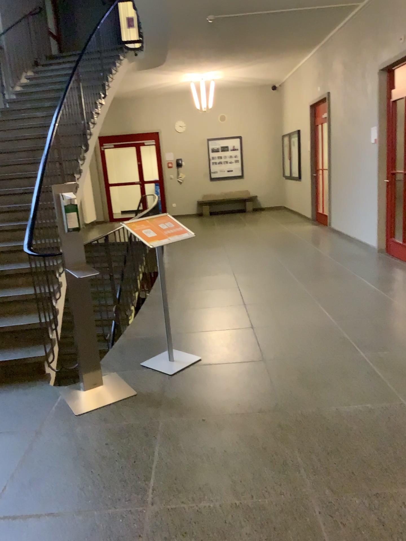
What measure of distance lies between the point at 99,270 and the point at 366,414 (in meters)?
2.42

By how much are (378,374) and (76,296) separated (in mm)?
1971

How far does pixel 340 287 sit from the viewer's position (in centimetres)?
478

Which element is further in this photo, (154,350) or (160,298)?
(160,298)

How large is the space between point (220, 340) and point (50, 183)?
195cm

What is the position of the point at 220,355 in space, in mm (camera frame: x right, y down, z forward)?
(133, 677, 3373)

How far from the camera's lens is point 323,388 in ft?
9.04

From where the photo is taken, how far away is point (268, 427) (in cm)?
240

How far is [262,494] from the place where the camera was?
192 cm

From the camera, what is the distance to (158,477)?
2068 mm

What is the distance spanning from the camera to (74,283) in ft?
8.97

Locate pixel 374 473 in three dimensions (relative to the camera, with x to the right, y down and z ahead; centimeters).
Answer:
(76, 92, 199)

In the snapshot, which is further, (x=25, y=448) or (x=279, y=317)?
(x=279, y=317)

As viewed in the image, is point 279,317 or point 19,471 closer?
point 19,471

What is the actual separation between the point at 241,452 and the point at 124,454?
58 centimetres

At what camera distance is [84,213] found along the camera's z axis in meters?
2.74

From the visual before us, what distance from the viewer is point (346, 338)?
349cm

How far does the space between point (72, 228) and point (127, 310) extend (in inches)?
56.8

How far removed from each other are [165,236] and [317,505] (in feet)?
5.91

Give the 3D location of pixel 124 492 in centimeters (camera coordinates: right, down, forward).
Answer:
(-34, 101, 199)

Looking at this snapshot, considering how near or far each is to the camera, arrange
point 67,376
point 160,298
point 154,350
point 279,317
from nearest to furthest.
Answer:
point 67,376 → point 154,350 → point 279,317 → point 160,298

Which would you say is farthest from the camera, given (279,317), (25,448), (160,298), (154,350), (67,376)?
(160,298)

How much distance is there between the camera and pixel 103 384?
9.84 ft
